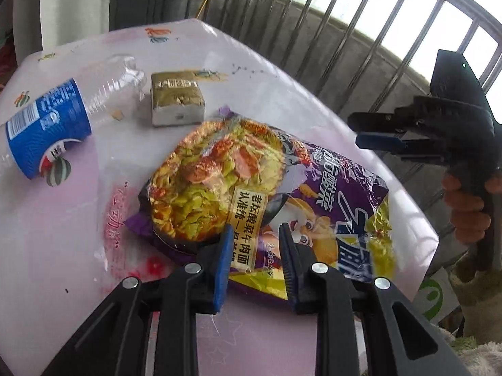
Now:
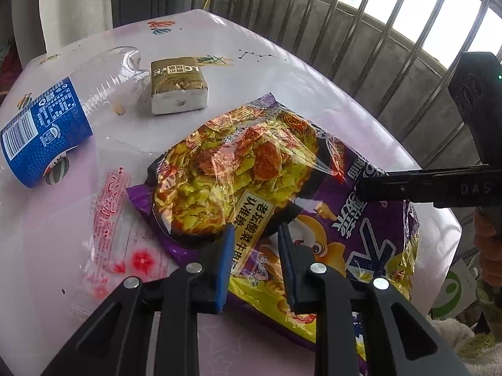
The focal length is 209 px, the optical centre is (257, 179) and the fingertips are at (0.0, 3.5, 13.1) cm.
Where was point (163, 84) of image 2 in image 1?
[165, 98]
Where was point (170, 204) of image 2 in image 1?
[168, 219]
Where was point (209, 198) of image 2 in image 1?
[203, 203]
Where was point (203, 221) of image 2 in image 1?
[204, 225]
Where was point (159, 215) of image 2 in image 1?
[161, 233]
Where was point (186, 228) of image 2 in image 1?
[190, 237]
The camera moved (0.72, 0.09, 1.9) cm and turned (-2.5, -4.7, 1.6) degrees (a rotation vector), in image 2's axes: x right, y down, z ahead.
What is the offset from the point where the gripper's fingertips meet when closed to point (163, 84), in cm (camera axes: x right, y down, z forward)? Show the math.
In image 1: (165, 98)
Lens distortion: too large to triangulate
Depth ≈ 15.8 cm
Right of the camera ≈ -8.3 cm
Down from the camera ≈ -8.4 cm
Offset = (right, down, depth) − fingertips = (-8.3, -8.4, 15.8) − (0.0, 3.5, 13.1) = (-8.3, -11.9, 2.7) cm
Between the fingers? no
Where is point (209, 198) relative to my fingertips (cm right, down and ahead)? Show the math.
In image 1: (203, 203)
Lens distortion: too large to triangulate
Depth ≈ 12.7 cm
Right of the camera = (x − centre x) × depth ÷ focal length = (209 − 257) × 12.7 ÷ 209 = -2.9 cm
Down from the camera = (y − centre y) × depth ÷ focal length = (198 − 179) × 12.7 ÷ 209 = 1.2 cm
Offset = (right, down, depth) − fingertips = (-2.9, 1.2, 12.7) − (0.0, 3.5, 13.1) = (-2.9, -2.3, -0.4) cm
Between the fingers? no
